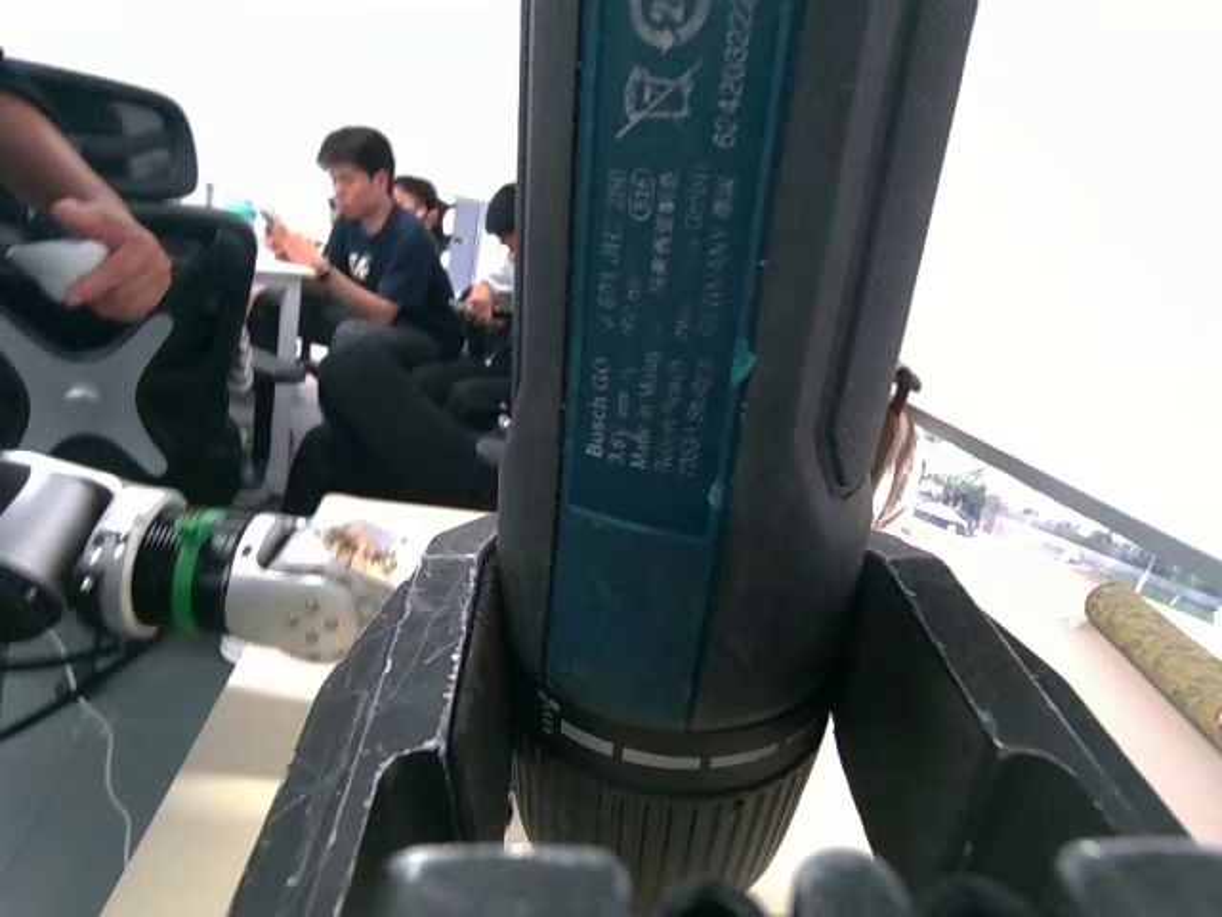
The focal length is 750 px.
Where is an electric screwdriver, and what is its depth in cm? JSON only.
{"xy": [732, 161], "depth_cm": 5.5}
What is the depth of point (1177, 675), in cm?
51.4
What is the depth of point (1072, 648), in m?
0.62
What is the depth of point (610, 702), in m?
0.07
